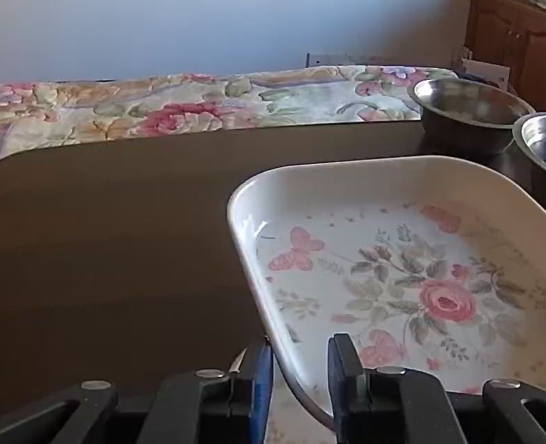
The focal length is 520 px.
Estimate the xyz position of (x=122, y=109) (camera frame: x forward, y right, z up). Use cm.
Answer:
(122.1, -37.0, 27.4)

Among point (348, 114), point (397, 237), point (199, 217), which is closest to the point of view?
point (397, 237)

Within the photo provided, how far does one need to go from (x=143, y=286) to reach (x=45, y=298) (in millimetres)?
61

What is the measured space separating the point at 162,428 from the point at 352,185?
17.7 cm

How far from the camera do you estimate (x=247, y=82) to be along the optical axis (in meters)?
1.350

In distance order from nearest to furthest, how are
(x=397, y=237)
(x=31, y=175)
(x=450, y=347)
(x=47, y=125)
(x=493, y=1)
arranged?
(x=450, y=347), (x=397, y=237), (x=31, y=175), (x=47, y=125), (x=493, y=1)

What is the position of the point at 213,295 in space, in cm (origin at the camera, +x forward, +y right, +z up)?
(29.9, -3.4, -4.3)

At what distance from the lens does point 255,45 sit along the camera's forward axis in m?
2.094

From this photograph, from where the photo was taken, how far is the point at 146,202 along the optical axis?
0.379 metres

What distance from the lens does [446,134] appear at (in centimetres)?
46.0

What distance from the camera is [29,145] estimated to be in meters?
1.020

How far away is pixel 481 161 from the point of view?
0.456 meters

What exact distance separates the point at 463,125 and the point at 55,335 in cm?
36.8

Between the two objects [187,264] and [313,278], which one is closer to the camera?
[313,278]

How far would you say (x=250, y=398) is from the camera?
0.100m

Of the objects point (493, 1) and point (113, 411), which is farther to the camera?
point (493, 1)

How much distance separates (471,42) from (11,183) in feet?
7.452

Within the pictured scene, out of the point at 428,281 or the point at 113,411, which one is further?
the point at 428,281

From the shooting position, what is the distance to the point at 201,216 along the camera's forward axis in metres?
0.365

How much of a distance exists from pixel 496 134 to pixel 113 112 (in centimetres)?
97.7

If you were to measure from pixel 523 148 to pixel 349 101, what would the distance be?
1000 mm

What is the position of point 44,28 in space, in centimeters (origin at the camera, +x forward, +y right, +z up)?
(185.5, -92.7, 77.5)

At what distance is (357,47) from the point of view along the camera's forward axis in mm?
2183
